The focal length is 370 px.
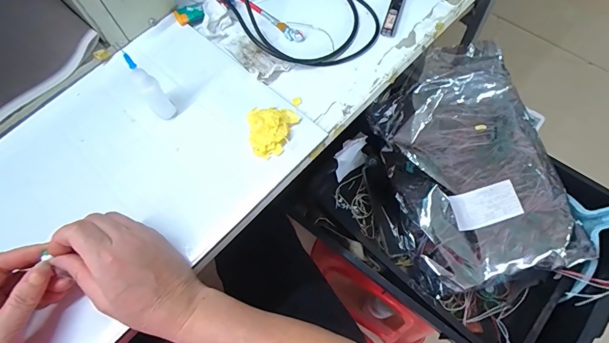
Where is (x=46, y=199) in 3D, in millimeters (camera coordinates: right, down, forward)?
(-291, 31, 412)

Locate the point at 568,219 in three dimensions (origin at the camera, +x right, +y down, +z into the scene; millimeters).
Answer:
(391, 71, 540)

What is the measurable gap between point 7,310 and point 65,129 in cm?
22.0

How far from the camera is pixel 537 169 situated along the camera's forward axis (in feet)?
1.800

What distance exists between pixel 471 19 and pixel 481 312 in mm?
700

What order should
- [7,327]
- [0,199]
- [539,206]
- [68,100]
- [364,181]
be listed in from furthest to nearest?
[364,181], [539,206], [68,100], [0,199], [7,327]

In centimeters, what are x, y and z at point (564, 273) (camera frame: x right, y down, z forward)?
(39.2, 15.3, 54.9)

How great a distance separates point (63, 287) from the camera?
32.6 centimetres

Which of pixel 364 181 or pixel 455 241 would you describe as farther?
pixel 364 181

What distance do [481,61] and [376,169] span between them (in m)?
0.242

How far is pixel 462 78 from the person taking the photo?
0.566 m

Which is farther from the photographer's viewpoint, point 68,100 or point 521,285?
point 521,285

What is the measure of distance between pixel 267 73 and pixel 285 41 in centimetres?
5.8

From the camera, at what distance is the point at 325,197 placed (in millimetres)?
650

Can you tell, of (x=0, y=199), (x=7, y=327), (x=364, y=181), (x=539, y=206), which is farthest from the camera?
(x=364, y=181)

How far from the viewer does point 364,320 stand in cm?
93.9

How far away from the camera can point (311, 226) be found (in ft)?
1.989

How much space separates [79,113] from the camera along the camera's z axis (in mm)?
443

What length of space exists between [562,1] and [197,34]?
1587mm

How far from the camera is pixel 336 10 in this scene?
1.568 feet

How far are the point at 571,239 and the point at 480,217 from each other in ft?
0.506

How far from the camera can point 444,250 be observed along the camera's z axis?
551 millimetres

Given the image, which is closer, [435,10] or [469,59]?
[435,10]
